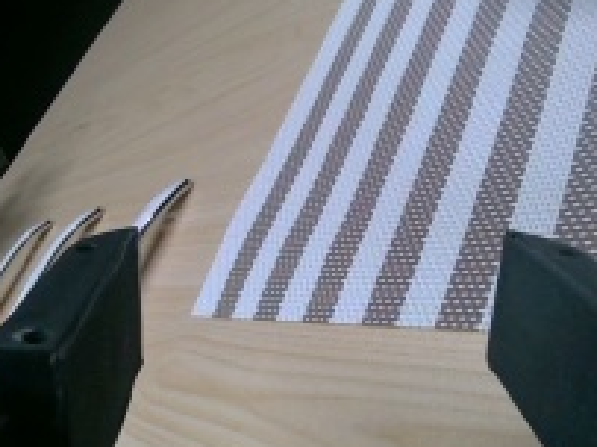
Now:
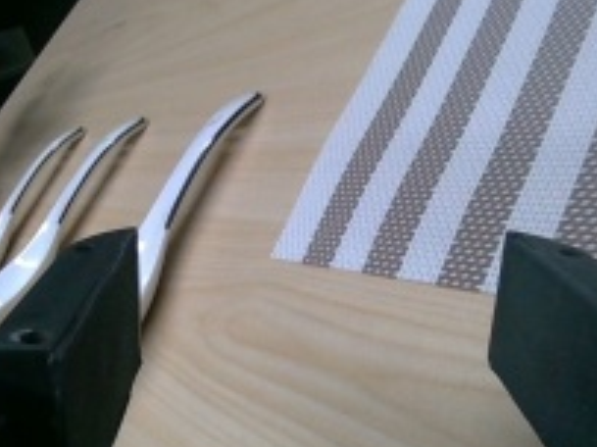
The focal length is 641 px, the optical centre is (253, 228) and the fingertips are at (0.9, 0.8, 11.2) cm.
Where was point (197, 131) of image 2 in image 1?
[140, 214]
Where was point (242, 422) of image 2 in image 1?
out of view
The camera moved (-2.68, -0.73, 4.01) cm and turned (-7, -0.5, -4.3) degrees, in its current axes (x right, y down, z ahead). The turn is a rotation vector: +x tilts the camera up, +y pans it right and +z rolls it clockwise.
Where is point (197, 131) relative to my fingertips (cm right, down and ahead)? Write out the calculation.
In image 1: (140, 214)
Lens distortion: small
Corrected for the turn = (140, 214) rotated by (7, 0.5, 4.3) degrees = (149, 127)
Parallax in x = 149 - 197 = -48 px
Pixels from centre = 149 - 253 = -104 px
Depth = (focal length * move right - pixels from centre * move ahead) / parallax = (641 * (-2.68) - (-104) * 4.01) / (-48) = (-1717.88 - (-417.04)) / (-48) = -1300.84 / (-48) = 27.1 cm
Right of the camera = (x - centre x) * depth / focal length = (197 - 253) * 27.1 / 641 = -2.4 cm
Down from the camera = (y - centre y) * depth / focal length = (131 - 228) * 27.1 / 641 = -4.1 cm
From the fingertips = (right, down, depth) - fingertips = (-2.4, -4.1, 27.1) - (0.9, 0.8, 11.2) = (-3.3, -4.9, 15.9) cm
Would the fingertips close on that exact spot? no
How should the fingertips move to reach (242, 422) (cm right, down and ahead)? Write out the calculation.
In image 1: out of view, so can't triangulate
Depth by eye ~ 16.0 cm
Right of the camera = (x - centre x) * depth / focal length = (242 - 253) * 16.0 / 641 = -0.3 cm
Down from the camera = (y - centre y) * depth / focal length = (422 - 228) * 16.0 / 641 = 4.8 cm
From the fingertips = (right, down, depth) - fingertips = (-0.3, 4.8, 16.0) - (0.9, 0.8, 11.2) = (-1.2, 4.0, 4.8) cm
Would the fingertips close on that exact spot? no
